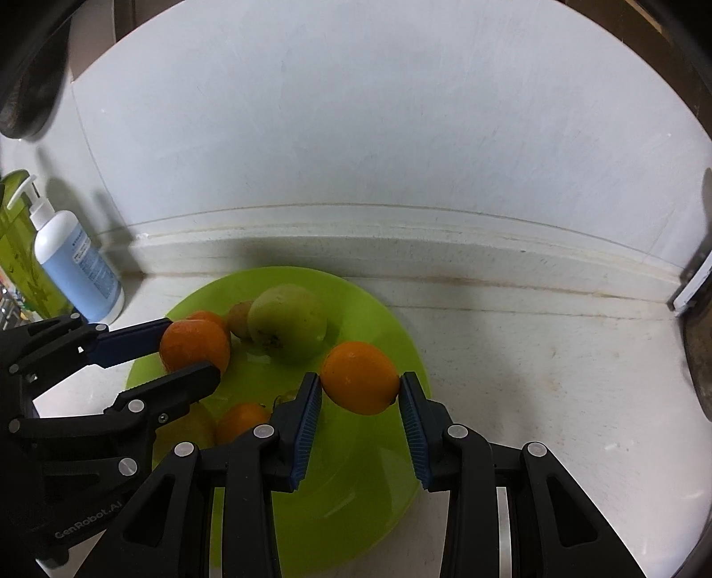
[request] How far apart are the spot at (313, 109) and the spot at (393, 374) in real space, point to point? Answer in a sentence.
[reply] The spot at (393, 374) lies at a distance from the spot at (313, 109) of about 0.161m.
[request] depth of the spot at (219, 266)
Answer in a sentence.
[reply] The estimated depth of the spot at (219, 266) from the camera is 0.239m.
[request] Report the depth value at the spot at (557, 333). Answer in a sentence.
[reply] Relative to the camera, the spot at (557, 333) sits at a depth of 0.198m.
